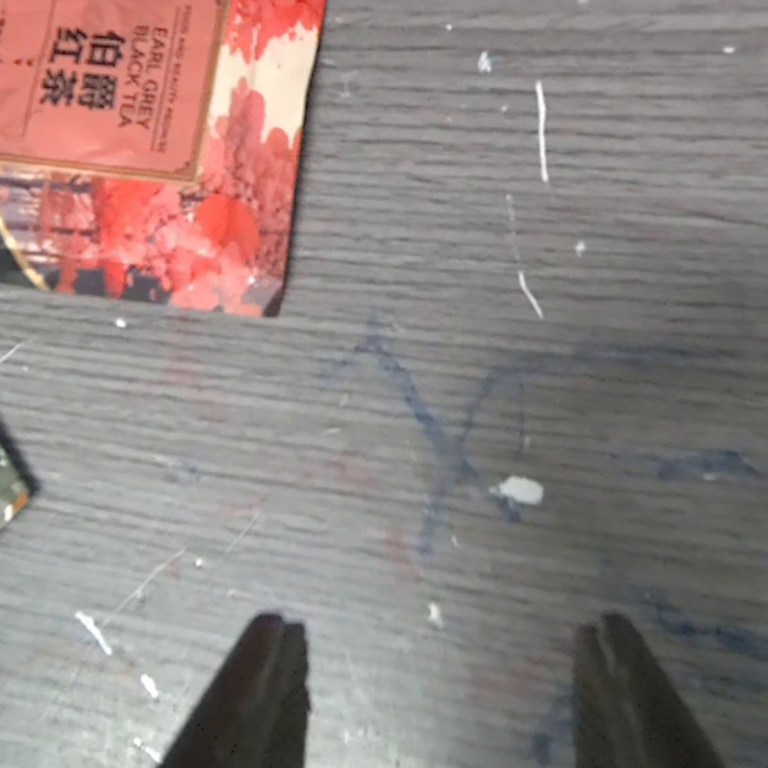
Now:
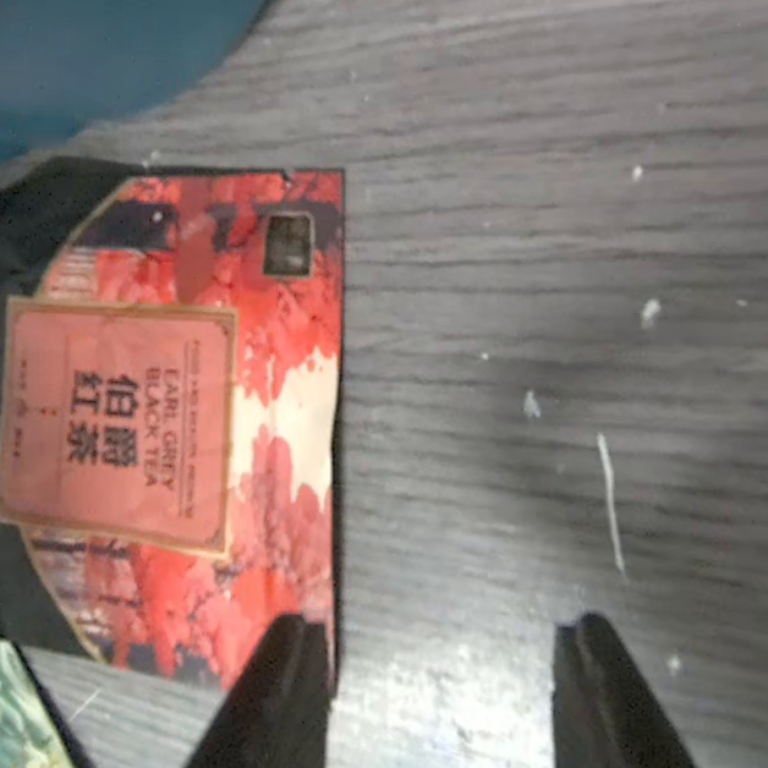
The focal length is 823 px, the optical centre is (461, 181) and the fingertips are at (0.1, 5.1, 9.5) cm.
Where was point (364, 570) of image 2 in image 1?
[320, 204]
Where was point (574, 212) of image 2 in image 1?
out of view
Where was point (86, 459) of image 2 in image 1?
[59, 101]
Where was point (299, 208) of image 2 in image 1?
out of view
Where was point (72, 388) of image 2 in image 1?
[53, 41]
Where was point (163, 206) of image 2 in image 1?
out of view
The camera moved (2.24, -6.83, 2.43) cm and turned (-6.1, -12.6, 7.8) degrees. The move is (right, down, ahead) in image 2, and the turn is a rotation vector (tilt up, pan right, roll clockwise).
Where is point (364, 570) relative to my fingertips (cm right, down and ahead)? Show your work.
Match in image 1: (320, 204)
Lens distortion: small
With the camera's turn undone = (320, 204) rotated by (6.1, 12.6, -7.8) degrees = (500, 123)
Shift in y = 123 - 570 = -447 px
Pixels from centre = 123 - 181 = -58 px
Depth = (focal length × move down - pixels from centre × move ahead) / shift = (823 × (-6.83) - (-58) × 2.43) / (-447) = (-5621.09 - (-140.94)) / (-447) = -5480.15 / (-447) = 12.3 cm
Right of the camera ≈ -1.5 cm
Down from the camera ≈ 5.4 cm
From the fingertips = (right, down, depth) - fingertips = (-1.5, 5.4, 12.3) - (0.1, 5.1, 9.5) = (-1.6, 0.3, 2.8) cm
Between the fingers? no
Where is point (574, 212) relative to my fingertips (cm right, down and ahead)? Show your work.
Match in image 1: out of view, so can't triangulate
Estimated depth ≈ 11.6 cm
Right of the camera = (x - centre x) × depth / focal length = (574 - 461) × 11.6 / 823 = 1.6 cm
Down from the camera = (y - centre y) × depth / focal length = (212 - 181) × 11.6 / 823 = 0.4 cm
From the fingertips = (right, down, depth) - fingertips = (1.6, 0.4, 11.6) - (0.1, 5.1, 9.5) = (1.5, -4.7, 2.1) cm
Between the fingers? no
